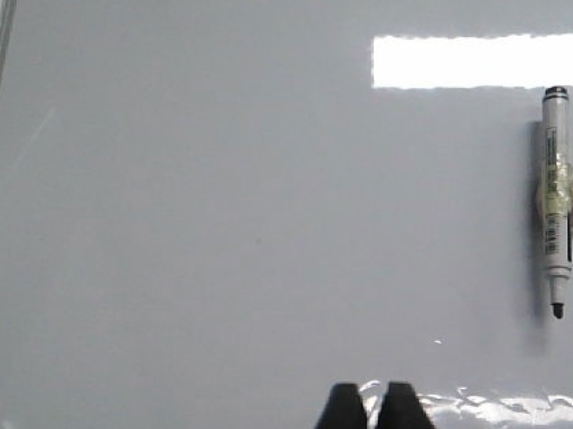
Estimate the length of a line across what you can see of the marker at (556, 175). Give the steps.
Actual size ≈ 13.5 cm
Endpoints: (556, 87), (556, 316)
Size in the image = 316 − 87 = 229 px
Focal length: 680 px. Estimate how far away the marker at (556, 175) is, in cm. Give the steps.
Distance = focal length × actual size / size in the image = 680 × 13.5 / 229 = 40.1 cm
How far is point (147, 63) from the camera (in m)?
0.400
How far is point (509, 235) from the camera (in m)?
0.390
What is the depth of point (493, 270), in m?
0.383
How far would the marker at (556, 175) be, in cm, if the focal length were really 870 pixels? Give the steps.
Distance = focal length × actual size / size in the image = 870 × 13.5 / 229 = 51.3 cm
